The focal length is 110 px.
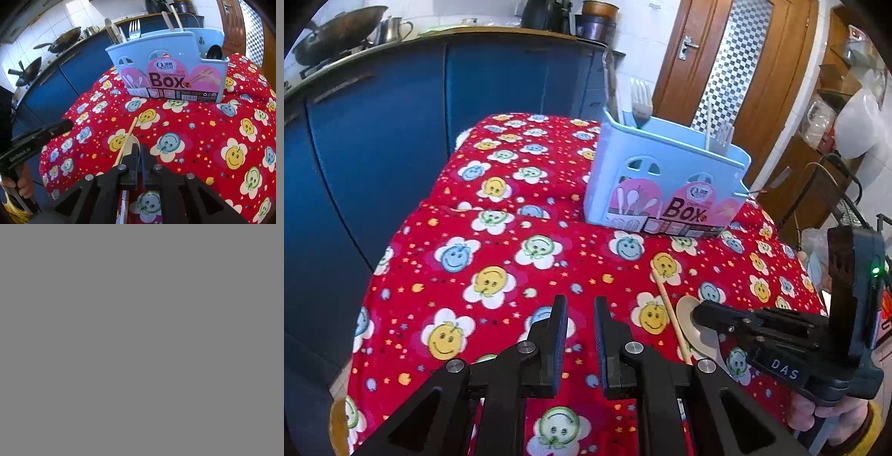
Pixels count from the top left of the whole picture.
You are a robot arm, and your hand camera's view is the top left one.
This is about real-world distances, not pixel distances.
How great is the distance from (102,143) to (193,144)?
13.1cm

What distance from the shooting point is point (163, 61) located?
12.2 centimetres

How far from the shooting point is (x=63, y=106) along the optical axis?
61.8 cm

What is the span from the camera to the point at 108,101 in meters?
0.23

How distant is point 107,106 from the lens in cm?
21.6

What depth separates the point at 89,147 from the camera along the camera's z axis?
0.16 meters

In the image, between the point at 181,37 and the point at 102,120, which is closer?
the point at 181,37

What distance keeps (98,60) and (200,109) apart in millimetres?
681

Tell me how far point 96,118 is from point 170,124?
146mm

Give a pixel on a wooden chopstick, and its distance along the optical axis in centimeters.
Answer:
(132,126), 15.7 centimeters

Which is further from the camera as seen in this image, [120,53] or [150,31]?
[150,31]

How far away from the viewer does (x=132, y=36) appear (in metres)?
0.16

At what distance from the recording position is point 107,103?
0.735 ft

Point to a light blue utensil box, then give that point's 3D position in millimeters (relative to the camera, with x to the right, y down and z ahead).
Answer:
(166, 69), at (38, -69, 130)

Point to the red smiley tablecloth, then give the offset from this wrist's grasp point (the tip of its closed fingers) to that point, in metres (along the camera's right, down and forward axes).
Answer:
(215, 131), offset (0.097, -0.022, -0.022)

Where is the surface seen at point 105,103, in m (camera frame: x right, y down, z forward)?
(-0.072, -0.035, 0.226)

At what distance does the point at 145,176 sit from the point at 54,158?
8.93 inches

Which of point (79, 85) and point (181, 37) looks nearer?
point (181, 37)

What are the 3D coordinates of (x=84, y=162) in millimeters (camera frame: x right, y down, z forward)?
(-89, 70, 147)

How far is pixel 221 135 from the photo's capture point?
10.1 cm
